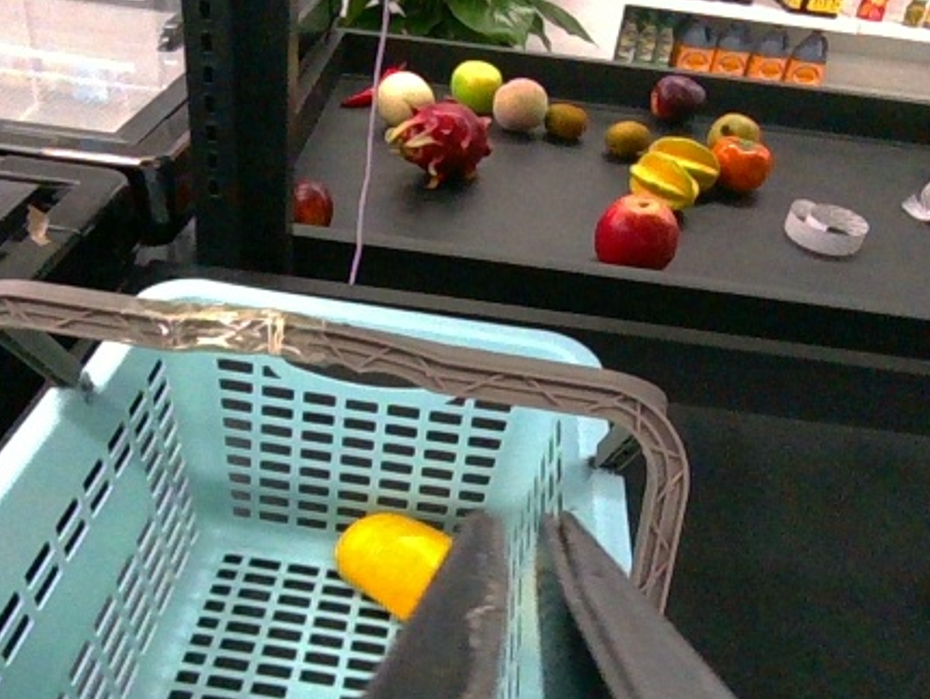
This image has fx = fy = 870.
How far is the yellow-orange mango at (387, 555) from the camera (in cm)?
57.4
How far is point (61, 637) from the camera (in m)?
0.421
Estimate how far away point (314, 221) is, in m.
0.988
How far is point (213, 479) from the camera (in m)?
0.599
